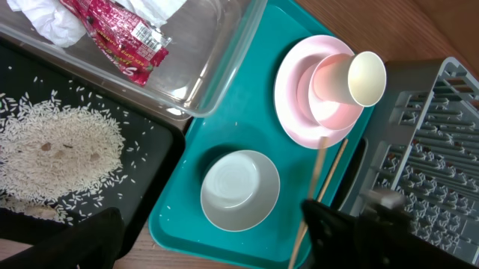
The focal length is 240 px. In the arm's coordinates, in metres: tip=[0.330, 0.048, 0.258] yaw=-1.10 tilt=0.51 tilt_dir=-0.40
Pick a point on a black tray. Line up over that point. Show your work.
Black tray: at (162, 146)
Going straight down, the gripper lands at: (164, 135)
Gap right in the image ~ -0.004 m
Gap up in the image ~ -0.015 m
Image right, in the arm's axes = (cos(yaw), sin(yaw)) = (cos(-1.10), sin(-1.10)) = (0.454, -0.891)
Image up, in the arm's axes = (-sin(yaw), cos(yaw)) = (0.891, 0.454)
Move = gap right * image right + gap up * image up = -0.004 * (0.454, -0.891) + (-0.015) * (0.891, 0.454) = (-0.015, -0.003) m
New position = tip + move = (0.330, 0.048) + (-0.015, -0.003) = (0.315, 0.045) m
Length of the move = sqrt((-0.015)**2 + (-0.003)**2) = 0.015 m
Already lined up (within 0.02 m)? 0.015 < 0.02, so yes
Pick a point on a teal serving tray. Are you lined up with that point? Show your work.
Teal serving tray: at (224, 142)
Going straight down, the gripper lands at: (164, 135)
Gap right in the image ~ 0.087 m
Gap up in the image ~ -0.014 m
Image right, in the arm's axes = (cos(yaw), sin(yaw)) = (cos(-1.10), sin(-1.10)) = (0.454, -0.891)
Image up, in the arm's axes = (-sin(yaw), cos(yaw)) = (0.891, 0.454)
Move = gap right * image right + gap up * image up = 0.087 * (0.454, -0.891) + (-0.014) * (0.891, 0.454) = (0.027, -0.084) m
New position = tip + move = (0.330, 0.048) + (0.027, -0.084) = (0.357, -0.036) m
Length of the move = sqrt(0.027**2 + (-0.084)**2) = 0.088 m
Lined up (within 0.02 m)? 0.088 >= 0.02, so no
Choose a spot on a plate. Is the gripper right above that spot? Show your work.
Plate: at (288, 112)
Going straight down, the gripper lands at: (164, 135)
Gap right in the image ~ 0.191 m
Gap up in the image ~ 0.032 m
Image right, in the arm's axes = (cos(yaw), sin(yaw)) = (cos(-1.10), sin(-1.10)) = (0.454, -0.891)
Image up, in the arm's axes = (-sin(yaw), cos(yaw)) = (0.891, 0.454)
Move = gap right * image right + gap up * image up = 0.191 * (0.454, -0.891) + 0.032 * (0.891, 0.454) = (0.115, -0.156) m
New position = tip + move = (0.330, 0.048) + (0.115, -0.156) = (0.445, -0.108) m
Length of the move = sqrt(0.115**2 + (-0.156)**2) = 0.194 m
Lined up (within 0.02 m)? 0.194 >= 0.02, so no
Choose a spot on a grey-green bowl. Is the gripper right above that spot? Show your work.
Grey-green bowl: at (239, 190)
Going straight down, the gripper lands at: (164, 135)
Gap right in the image ~ 0.113 m
Gap up in the image ~ -0.093 m
Image right, in the arm's axes = (cos(yaw), sin(yaw)) = (cos(-1.10), sin(-1.10)) = (0.454, -0.891)
Image up, in the arm's axes = (-sin(yaw), cos(yaw)) = (0.891, 0.454)
Move = gap right * image right + gap up * image up = 0.113 * (0.454, -0.891) + (-0.093) * (0.891, 0.454) = (-0.032, -0.143) m
New position = tip + move = (0.330, 0.048) + (-0.032, -0.143) = (0.298, -0.095) m
Length of the move = sqrt((-0.032)**2 + (-0.143)**2) = 0.147 m
Lined up (within 0.02 m)? 0.147 >= 0.02, so no
